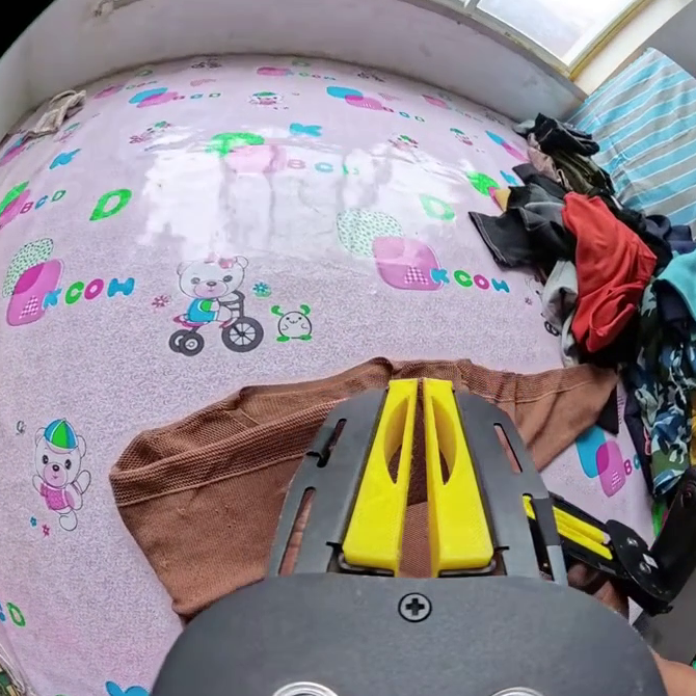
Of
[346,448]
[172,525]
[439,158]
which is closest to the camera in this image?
[346,448]

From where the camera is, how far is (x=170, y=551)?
0.805 ft

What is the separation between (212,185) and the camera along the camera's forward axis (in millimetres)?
496

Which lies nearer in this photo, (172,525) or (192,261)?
(172,525)

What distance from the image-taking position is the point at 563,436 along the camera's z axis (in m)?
0.412

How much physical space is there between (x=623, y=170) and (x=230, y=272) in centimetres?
163.6

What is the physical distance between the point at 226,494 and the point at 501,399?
41.0 cm

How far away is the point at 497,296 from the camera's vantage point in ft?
1.729

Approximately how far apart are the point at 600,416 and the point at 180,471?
745mm

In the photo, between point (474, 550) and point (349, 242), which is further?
point (349, 242)

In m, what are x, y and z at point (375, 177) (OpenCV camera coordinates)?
(0.048, -0.388, 0.605)

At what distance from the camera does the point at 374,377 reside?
1.272 ft

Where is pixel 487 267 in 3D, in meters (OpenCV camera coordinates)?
(0.287, -0.178, 0.559)

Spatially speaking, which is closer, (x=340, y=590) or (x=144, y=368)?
(x=340, y=590)

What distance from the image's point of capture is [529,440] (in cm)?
39.3

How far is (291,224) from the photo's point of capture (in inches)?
19.14

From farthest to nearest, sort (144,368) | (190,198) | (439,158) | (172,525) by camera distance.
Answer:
1. (439,158)
2. (190,198)
3. (144,368)
4. (172,525)

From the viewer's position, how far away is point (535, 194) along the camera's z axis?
2.096ft

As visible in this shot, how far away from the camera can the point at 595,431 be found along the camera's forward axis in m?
0.449

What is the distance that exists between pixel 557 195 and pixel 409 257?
0.709 metres

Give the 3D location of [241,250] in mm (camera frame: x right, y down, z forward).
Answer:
(-171, -154, 443)

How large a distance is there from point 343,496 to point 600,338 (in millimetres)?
608
